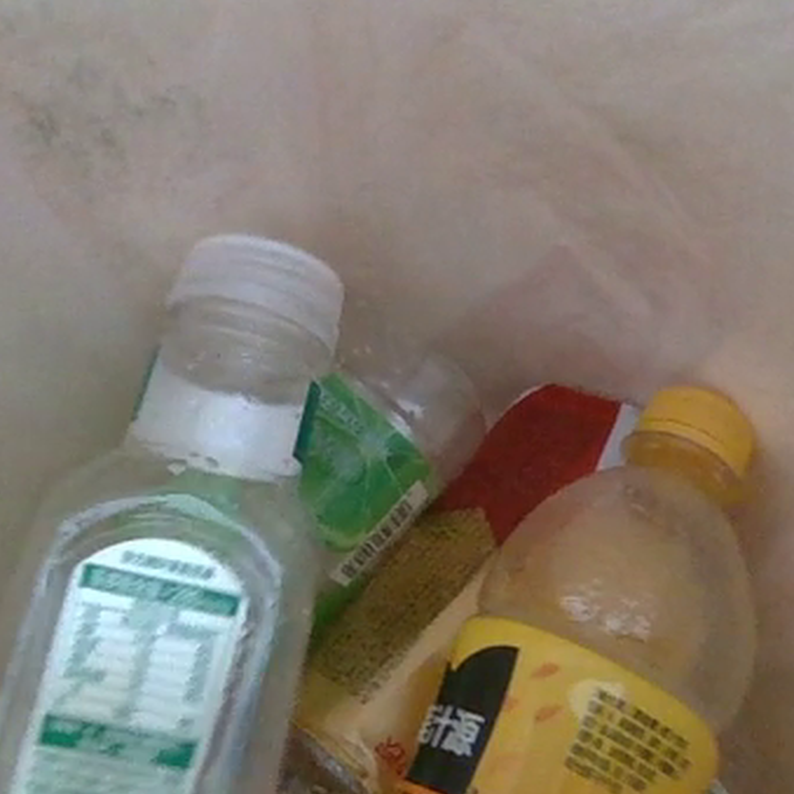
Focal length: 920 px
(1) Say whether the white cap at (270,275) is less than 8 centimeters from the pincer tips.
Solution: no
